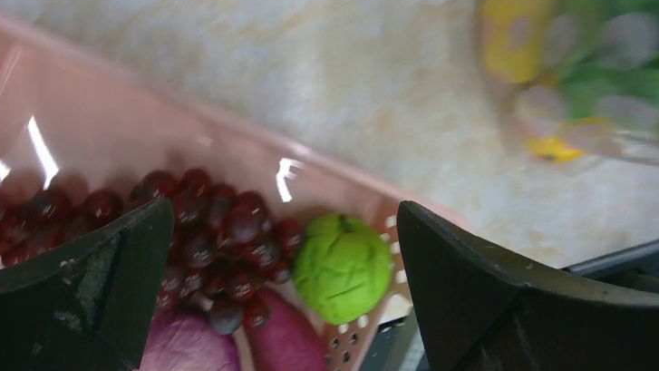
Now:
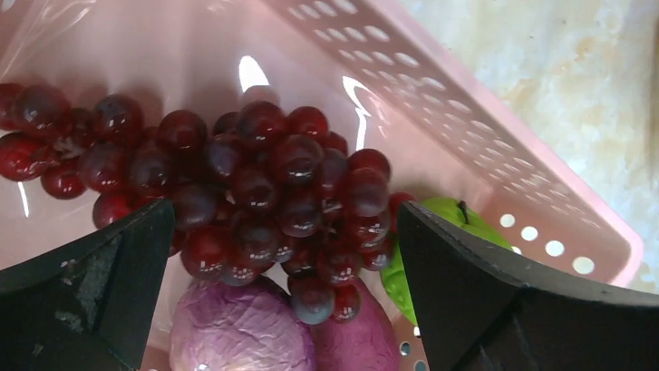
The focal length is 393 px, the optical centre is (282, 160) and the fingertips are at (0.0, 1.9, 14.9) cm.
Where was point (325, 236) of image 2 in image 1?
[232, 263]
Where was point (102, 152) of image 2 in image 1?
[42, 233]
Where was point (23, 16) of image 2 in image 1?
out of view
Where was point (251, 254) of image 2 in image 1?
[165, 286]
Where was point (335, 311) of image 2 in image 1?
[247, 321]
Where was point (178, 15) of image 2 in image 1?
[90, 120]
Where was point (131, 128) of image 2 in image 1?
[62, 210]
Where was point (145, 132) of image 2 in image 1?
[73, 212]
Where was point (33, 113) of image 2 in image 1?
out of view
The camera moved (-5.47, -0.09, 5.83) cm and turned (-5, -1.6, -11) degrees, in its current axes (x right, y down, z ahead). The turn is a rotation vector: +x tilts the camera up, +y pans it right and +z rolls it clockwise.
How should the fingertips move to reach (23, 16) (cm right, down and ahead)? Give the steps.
Same point in image 1: out of view, so can't triangulate
Estimated depth ≈ 15.4 cm
Right of the camera ≈ -10.3 cm
Down from the camera ≈ -5.7 cm
From the fingertips = (right, down, depth) − fingertips = (-10.3, -5.7, 15.4) − (0.0, 1.9, 14.9) = (-10.3, -7.6, 0.5) cm
Is that point where the fingertips would close? no
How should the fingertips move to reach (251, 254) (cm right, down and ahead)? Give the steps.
Same point in image 1: (165, 286)
Lens distortion: small
With the camera's turn undone = (165, 286) rotated by (5, 1.6, 11) degrees = (161, 226)
Disparity in x = 161 − 251 = -90 px
Pixels from centre = 161 − 282 = -121 px
Depth = (focal length × move right − pixels from centre × move ahead) ÷ disparity = (393 × (-5.47) − (-121) × 5.83) ÷ (-90) = (-2149.71 − (-705.43)) ÷ (-90) = -1444.28 ÷ (-90) = 16.0 cm
Right of the camera = (x − centre x) × depth ÷ focal length = (251 − 282) × 16.0 ÷ 393 = -1.3 cm
Down from the camera = (y − centre y) × depth ÷ focal length = (254 − 160) × 16.0 ÷ 393 = 3.8 cm
From the fingertips = (right, down, depth) − fingertips = (-1.3, 3.8, 16.0) − (0.0, 1.9, 14.9) = (-1.3, 1.9, 1.1) cm
Is that point where the fingertips would close? no
